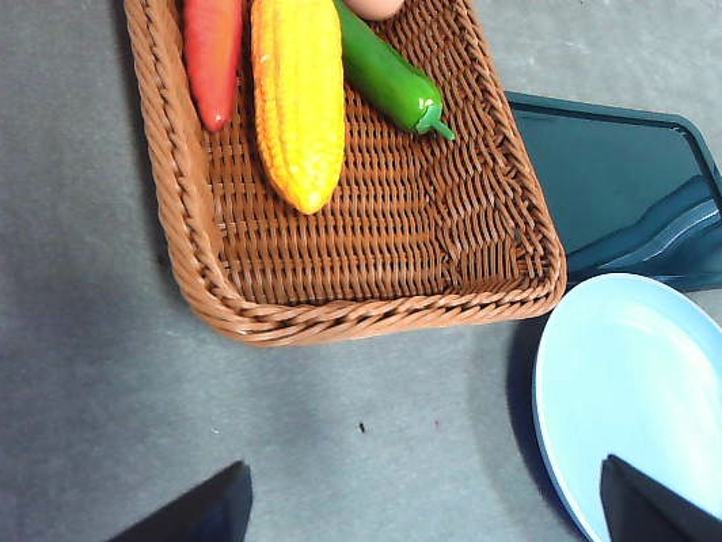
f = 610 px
The gripper-frame move from the fingertips to the corn is 0.064 meters to the left, 0.071 meters up and 0.217 meters forward.
Measured against the claw, the carrot lies left.
The gripper's remaining advance to be level with the carrot is 0.234 meters.
The arm brings its fingertips to the green pepper by translating the gripper 0.025 meters to the left, 0.081 meters up and 0.280 meters forward.
In the gripper's frame, the carrot's up/down displacement from the approach line is 0.090 meters up.
